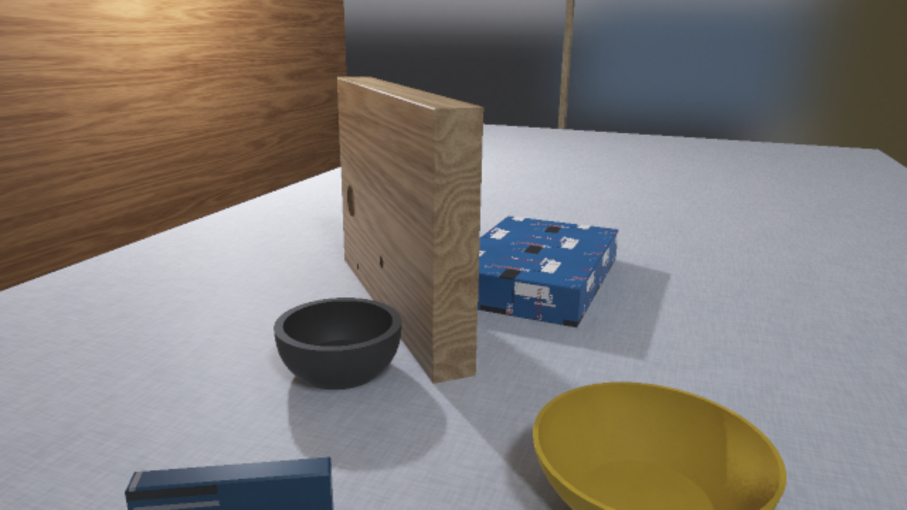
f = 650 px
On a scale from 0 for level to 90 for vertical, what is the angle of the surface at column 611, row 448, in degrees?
45
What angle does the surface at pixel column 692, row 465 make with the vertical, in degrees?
45
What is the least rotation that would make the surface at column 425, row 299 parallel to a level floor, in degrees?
90
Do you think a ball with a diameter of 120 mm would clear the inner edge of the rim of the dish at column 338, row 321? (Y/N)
N.
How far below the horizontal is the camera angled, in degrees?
19
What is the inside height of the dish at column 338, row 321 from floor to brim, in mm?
21
